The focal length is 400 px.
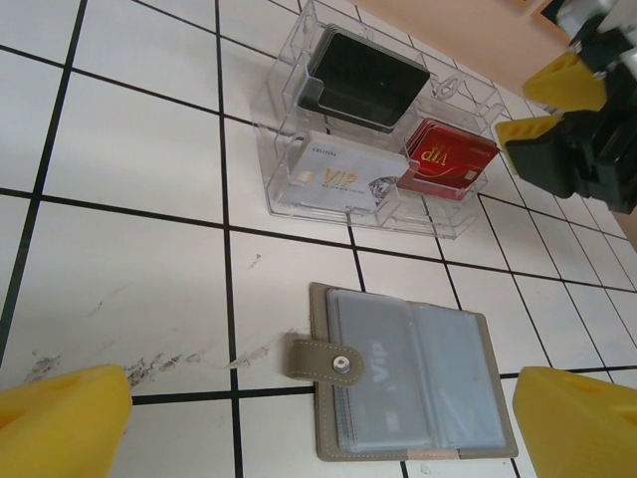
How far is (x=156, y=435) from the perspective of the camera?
172 millimetres

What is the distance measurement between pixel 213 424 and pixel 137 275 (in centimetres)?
8.3

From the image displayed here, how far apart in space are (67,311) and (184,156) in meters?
0.12

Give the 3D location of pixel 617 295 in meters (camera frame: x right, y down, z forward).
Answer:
(0.392, 0.070, 0.507)

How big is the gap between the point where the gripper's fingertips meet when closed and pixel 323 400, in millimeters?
133

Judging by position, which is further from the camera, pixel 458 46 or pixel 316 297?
pixel 458 46

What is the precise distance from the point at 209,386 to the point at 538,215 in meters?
0.47

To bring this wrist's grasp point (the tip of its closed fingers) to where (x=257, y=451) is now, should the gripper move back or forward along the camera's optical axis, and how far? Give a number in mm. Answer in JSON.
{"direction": "forward", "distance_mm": 96}

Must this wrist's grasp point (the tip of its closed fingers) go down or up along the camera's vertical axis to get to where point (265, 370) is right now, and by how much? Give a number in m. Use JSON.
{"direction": "down", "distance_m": 0.036}

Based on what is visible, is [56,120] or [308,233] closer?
[56,120]

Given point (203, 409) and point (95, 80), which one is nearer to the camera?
point (203, 409)

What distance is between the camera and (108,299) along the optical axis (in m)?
0.19

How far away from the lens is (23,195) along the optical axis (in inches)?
7.57

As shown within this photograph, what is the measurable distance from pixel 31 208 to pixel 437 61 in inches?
22.91

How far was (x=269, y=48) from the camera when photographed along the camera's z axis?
373mm

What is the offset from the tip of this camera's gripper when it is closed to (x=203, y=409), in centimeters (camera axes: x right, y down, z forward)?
(-5.5, 4.6, 9.3)

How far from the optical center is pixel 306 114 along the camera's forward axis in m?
0.25

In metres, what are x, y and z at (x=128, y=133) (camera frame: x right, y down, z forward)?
(-0.117, -0.067, 0.243)

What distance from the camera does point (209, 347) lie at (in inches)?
8.00

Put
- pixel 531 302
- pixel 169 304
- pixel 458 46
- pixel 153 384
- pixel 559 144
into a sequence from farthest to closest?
pixel 458 46 → pixel 531 302 → pixel 559 144 → pixel 169 304 → pixel 153 384

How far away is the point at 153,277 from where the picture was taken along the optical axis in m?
0.21

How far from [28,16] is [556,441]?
0.34m

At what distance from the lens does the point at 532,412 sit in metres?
0.09

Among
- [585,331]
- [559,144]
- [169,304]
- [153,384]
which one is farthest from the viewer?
[585,331]

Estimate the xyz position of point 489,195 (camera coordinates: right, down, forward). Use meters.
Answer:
(0.202, -0.053, 0.459)

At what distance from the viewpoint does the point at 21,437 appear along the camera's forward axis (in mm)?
62

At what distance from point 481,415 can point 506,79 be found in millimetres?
662
